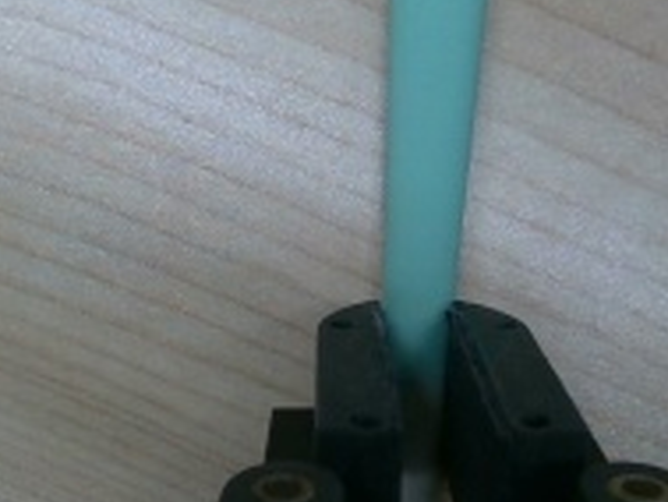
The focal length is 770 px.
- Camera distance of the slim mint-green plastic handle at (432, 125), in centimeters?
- Depth: 10.5 cm.
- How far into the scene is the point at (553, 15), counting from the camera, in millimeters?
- Close to 113 mm.
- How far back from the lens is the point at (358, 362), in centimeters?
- It's about 8.3 cm away.
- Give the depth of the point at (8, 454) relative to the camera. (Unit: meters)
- About 0.111 m.
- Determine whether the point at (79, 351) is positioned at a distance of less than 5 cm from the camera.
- no
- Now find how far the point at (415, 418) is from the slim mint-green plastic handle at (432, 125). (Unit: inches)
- Straight line: 1.6 in.
